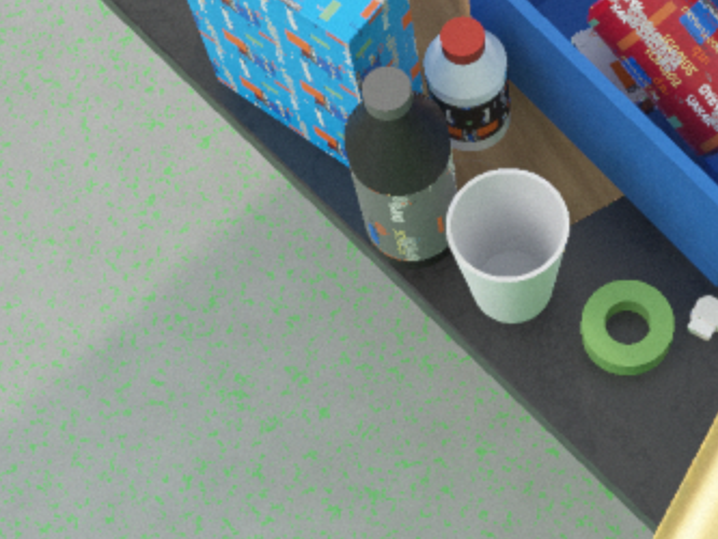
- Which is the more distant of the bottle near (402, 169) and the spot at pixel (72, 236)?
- The spot at pixel (72, 236)
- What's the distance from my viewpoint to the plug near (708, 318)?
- Approx. 119.4 cm
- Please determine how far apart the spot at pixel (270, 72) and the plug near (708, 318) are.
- Approx. 34.4 cm
